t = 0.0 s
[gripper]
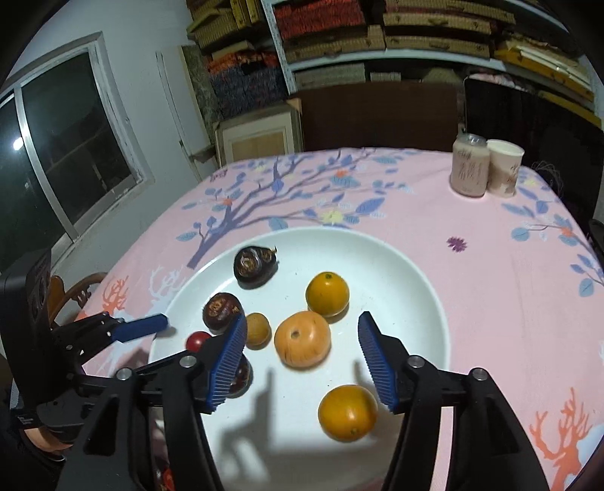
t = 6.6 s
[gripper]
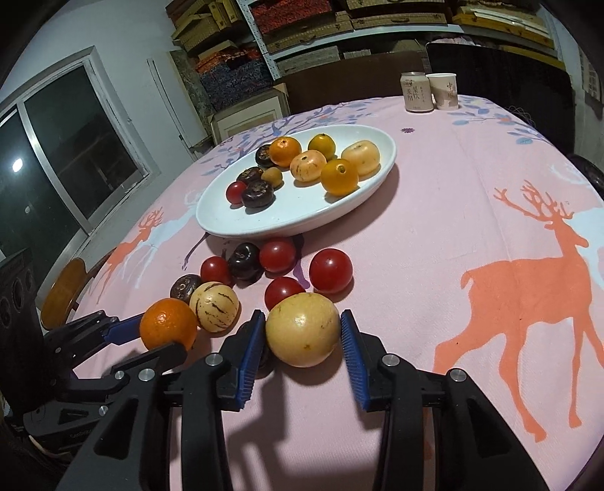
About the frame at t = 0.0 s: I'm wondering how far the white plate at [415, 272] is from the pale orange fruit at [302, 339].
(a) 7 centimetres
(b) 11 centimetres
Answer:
b
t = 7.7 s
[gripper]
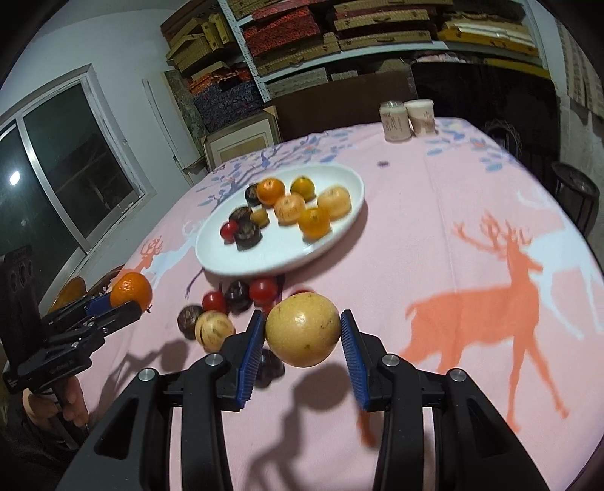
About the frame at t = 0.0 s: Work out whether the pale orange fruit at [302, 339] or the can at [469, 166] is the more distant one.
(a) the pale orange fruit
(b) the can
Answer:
b
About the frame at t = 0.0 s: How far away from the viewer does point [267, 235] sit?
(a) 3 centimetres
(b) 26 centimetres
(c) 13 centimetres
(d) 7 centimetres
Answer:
b
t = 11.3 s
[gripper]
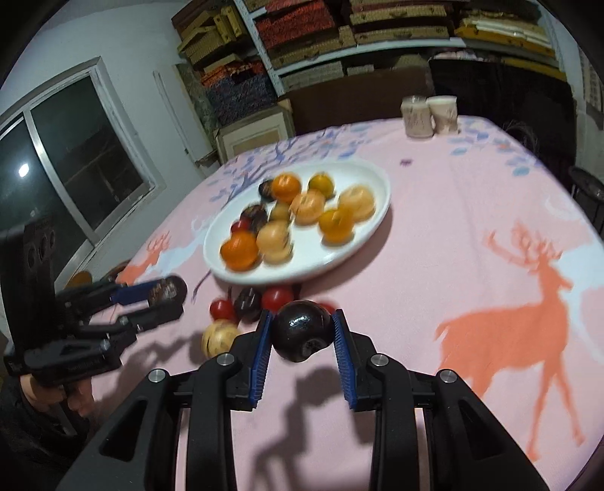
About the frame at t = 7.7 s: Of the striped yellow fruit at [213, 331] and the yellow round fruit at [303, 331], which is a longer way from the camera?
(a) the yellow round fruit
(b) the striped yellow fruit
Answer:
b
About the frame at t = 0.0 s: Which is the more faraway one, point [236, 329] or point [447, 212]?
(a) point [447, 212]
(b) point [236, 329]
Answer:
a
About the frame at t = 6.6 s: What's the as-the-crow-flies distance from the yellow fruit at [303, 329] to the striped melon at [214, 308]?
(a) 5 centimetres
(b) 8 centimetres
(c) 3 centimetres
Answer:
b
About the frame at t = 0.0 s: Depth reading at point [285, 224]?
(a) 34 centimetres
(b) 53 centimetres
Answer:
a
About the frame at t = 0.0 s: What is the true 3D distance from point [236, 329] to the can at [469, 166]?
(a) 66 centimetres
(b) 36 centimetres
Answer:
b
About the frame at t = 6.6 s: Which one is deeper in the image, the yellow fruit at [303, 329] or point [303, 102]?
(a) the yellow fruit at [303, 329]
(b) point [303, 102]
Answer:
b
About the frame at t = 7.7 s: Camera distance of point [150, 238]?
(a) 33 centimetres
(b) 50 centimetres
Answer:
b
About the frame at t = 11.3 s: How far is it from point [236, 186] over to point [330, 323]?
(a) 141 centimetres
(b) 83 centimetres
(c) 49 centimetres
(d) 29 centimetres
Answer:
c
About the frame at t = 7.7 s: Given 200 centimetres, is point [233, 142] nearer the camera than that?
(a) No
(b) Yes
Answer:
b
